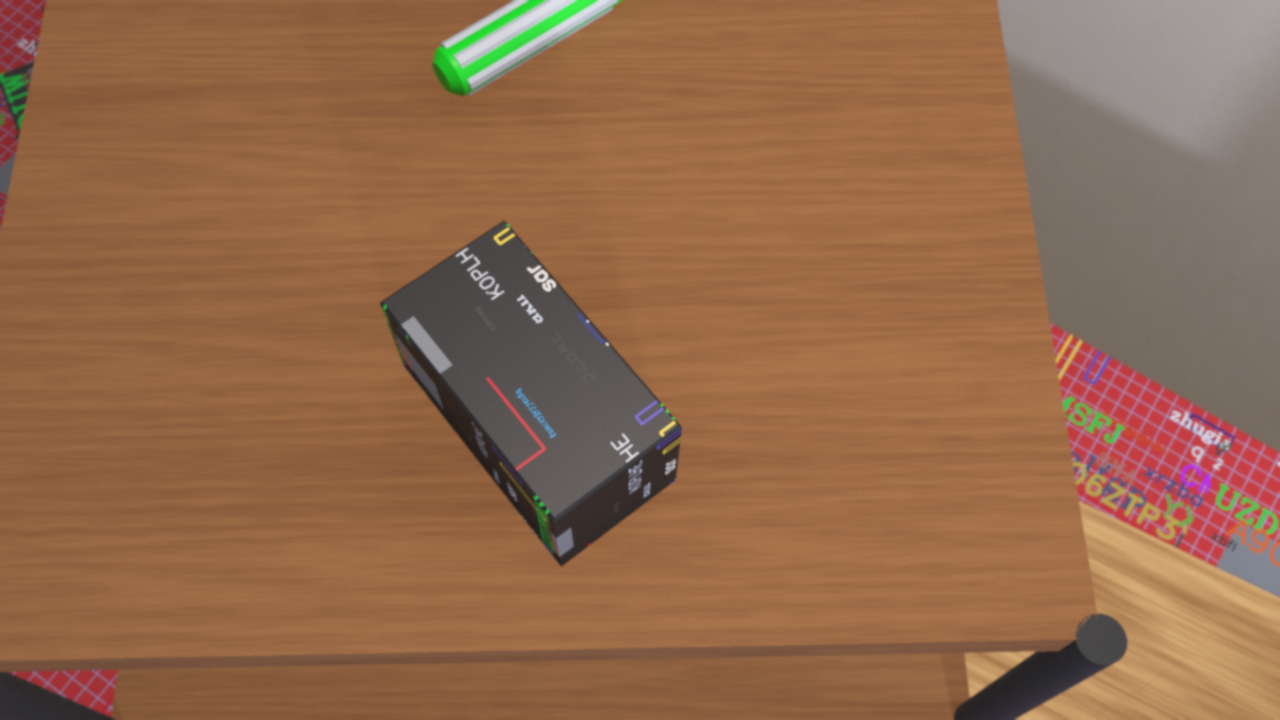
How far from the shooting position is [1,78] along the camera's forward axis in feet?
2.477

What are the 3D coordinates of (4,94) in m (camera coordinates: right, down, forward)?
(-0.363, -0.152, 0.750)

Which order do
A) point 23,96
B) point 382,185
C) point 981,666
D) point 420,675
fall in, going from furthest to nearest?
point 23,96, point 981,666, point 420,675, point 382,185

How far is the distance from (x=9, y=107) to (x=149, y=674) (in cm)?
40.9

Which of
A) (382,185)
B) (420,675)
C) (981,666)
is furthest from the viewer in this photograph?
(981,666)

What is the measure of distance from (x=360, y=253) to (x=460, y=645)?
12.4 cm

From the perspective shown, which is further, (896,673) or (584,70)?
(896,673)

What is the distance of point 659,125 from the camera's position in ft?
1.367

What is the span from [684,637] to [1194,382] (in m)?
1.010

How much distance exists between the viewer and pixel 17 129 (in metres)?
0.741

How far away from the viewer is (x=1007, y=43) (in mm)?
1016

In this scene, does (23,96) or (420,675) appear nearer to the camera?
(420,675)

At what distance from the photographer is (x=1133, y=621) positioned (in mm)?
657

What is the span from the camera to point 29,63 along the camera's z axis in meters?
0.759

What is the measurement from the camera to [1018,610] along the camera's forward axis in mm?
355

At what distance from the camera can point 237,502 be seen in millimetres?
365

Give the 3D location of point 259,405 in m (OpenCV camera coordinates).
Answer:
(-0.109, 0.013, 0.377)

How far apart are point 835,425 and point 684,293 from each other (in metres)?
0.060

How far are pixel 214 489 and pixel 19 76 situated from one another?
49.8cm

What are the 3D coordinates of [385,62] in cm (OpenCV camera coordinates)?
(-8.2, -9.6, 42.5)

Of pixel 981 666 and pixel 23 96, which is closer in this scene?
pixel 981 666

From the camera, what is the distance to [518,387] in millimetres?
333

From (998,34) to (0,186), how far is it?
57.9 centimetres
